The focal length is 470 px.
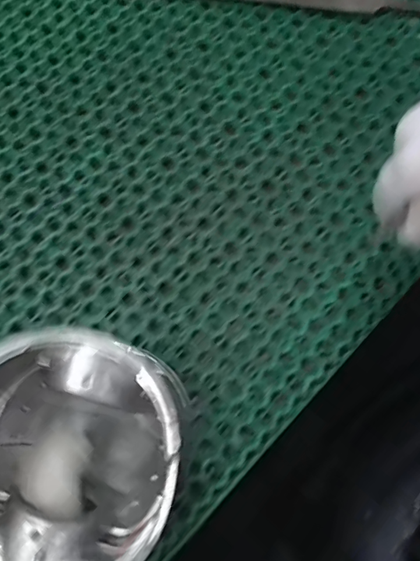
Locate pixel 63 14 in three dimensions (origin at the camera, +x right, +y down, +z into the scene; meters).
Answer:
(-0.095, -0.172, 0.296)

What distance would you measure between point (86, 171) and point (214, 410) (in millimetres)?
153

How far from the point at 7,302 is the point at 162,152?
122 millimetres

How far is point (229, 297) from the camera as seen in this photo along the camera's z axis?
0.256 metres

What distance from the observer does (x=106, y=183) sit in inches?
10.67

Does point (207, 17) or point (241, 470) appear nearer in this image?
point (241, 470)

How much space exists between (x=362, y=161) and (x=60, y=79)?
0.625 ft

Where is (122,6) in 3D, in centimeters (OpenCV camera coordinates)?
(-5.6, -17.7, 29.5)

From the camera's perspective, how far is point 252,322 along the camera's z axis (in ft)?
0.829

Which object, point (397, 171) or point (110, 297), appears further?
point (110, 297)

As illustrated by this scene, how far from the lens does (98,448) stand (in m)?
0.229

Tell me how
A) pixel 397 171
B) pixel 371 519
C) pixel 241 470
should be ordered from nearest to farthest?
pixel 397 171 → pixel 241 470 → pixel 371 519

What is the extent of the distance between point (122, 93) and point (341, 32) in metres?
0.141

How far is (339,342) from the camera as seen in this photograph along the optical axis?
9.75 inches

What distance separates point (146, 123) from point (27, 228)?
0.093 metres

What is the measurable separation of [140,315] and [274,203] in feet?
0.321

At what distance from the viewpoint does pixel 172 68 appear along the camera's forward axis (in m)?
0.284

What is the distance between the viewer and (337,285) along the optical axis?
0.253 meters

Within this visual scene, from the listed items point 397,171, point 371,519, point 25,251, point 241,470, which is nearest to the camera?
point 397,171

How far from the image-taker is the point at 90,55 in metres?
0.290

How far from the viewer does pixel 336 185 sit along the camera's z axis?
0.265 meters

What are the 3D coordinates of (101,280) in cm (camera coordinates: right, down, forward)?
(-6.0, 0.0, 26.1)
